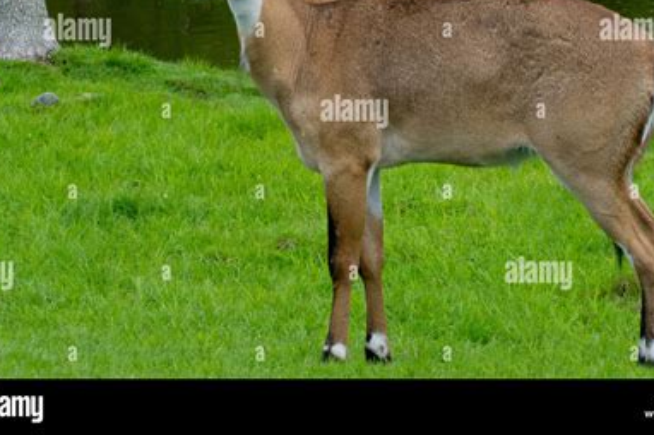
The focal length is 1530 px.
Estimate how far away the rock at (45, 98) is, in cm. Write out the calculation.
Edge pixels: (33, 100), (59, 100)
Physical size ≈ 27.7 cm
Size in the image = 59 - 33 = 26 px
Distance from the camera = focal length · physical size / size in the image = 1530 · 27.7 / 26 = 1630.0 cm
